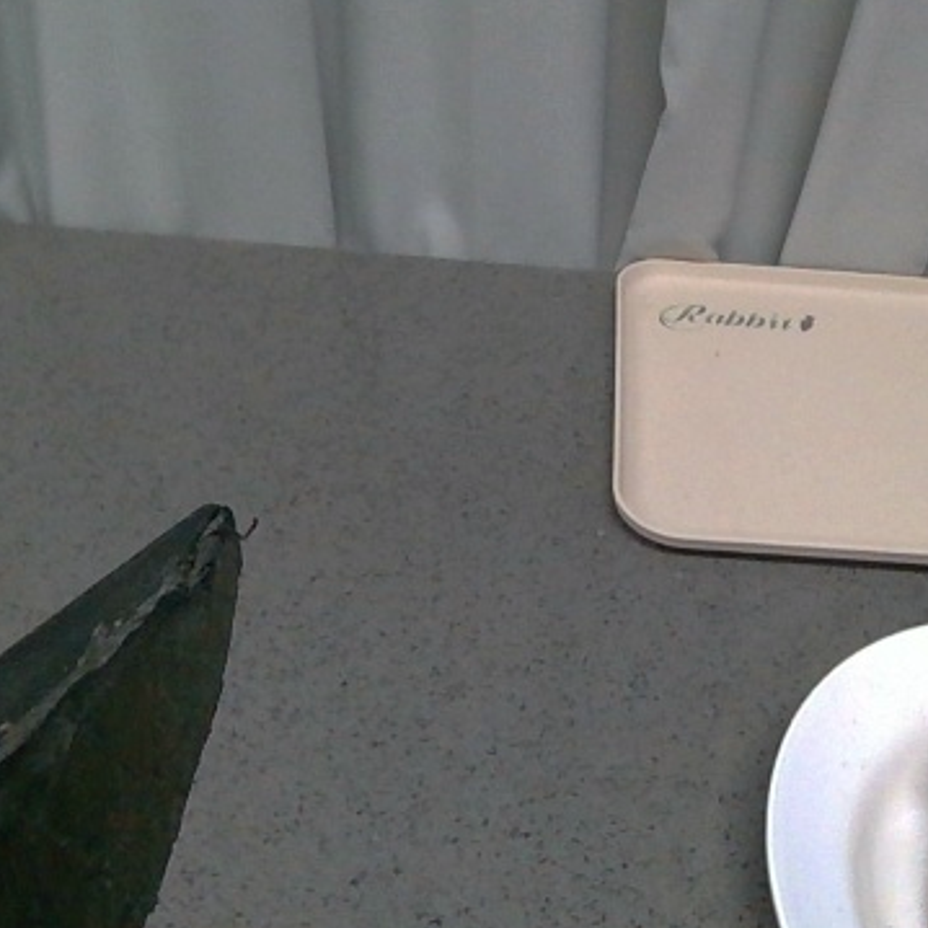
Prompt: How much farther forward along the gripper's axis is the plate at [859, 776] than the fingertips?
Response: 16.4cm

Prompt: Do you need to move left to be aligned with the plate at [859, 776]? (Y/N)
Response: N

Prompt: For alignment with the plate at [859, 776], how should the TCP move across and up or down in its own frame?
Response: right by 9.7cm; down by 24.6cm

